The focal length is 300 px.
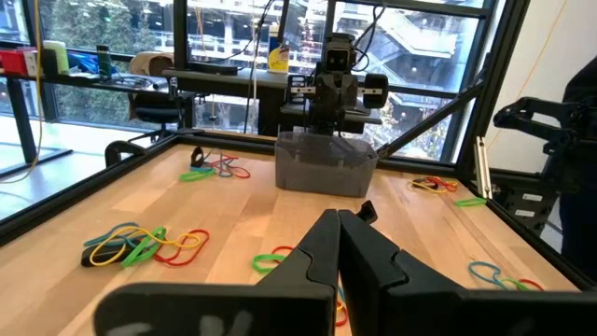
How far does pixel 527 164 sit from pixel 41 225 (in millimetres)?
3773

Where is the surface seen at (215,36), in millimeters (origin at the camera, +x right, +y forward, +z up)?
(-804, 2836, 1265)

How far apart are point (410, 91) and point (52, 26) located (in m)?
3.547

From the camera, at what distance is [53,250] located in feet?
1.128

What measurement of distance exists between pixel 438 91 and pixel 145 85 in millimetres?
2671

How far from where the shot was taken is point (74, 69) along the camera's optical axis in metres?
2.096

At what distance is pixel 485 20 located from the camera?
2.798 m

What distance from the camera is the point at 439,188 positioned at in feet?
2.217

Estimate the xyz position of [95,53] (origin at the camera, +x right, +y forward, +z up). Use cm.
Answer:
(-156.6, 227.7, 89.3)

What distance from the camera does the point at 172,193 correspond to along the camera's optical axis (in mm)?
510

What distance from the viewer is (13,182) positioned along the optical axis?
2.274 metres

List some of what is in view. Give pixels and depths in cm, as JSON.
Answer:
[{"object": "bin", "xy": [325, 164], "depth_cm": 55.3}]

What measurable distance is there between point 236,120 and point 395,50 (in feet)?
5.452

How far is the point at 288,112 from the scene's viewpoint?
104.0 cm

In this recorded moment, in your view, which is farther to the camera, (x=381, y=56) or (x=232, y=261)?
(x=381, y=56)

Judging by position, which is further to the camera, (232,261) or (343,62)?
(343,62)

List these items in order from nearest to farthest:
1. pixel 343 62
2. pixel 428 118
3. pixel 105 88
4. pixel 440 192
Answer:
pixel 343 62
pixel 440 192
pixel 428 118
pixel 105 88

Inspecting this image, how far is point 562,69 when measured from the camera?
262.8cm
